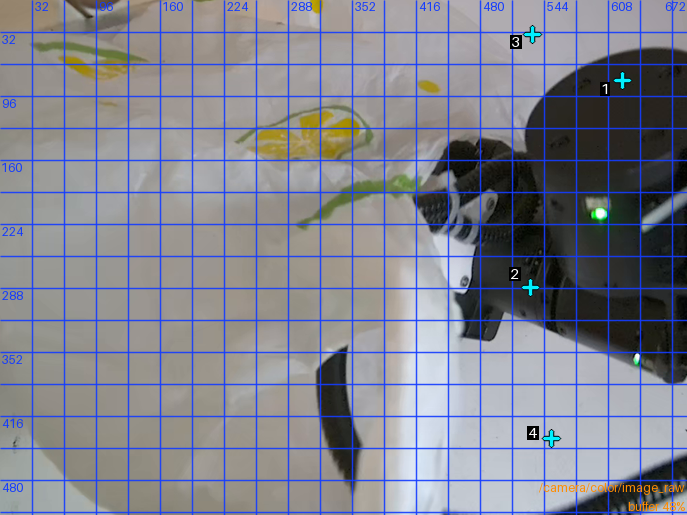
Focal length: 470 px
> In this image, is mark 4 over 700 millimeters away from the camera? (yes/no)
No.
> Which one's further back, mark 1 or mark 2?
mark 2
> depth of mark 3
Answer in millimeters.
497
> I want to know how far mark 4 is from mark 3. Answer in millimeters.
384
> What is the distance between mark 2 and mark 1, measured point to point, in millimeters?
96
